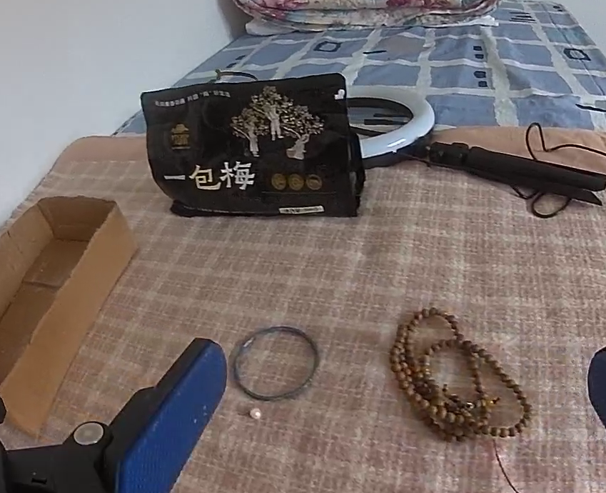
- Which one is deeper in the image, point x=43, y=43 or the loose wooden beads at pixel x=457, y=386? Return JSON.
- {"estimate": "point x=43, y=43"}
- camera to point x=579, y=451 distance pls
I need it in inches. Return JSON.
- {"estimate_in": 9}
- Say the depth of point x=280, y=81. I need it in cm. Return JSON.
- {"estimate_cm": 39}
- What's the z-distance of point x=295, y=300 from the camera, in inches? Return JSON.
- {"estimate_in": 15}
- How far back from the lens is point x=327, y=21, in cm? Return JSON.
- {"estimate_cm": 106}
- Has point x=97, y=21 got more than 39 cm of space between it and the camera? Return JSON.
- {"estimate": true}
